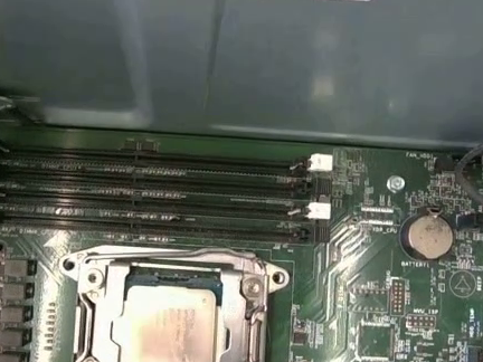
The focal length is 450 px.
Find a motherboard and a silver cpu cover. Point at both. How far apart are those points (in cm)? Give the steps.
Motherboard: at (37, 285), depth ≈ 19.8 cm
Silver cpu cover: at (154, 335), depth ≈ 19.0 cm
Offset across the image ≈ 5.7 cm
Depth offset = 19.8 − 19.0 = 0.8 cm
Total distance = √(offset across the image² + depth offset²) = √(5.7² + 0.8²) = 5.8 cm
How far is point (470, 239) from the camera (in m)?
0.202
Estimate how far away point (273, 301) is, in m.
0.199
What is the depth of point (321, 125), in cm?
18.8
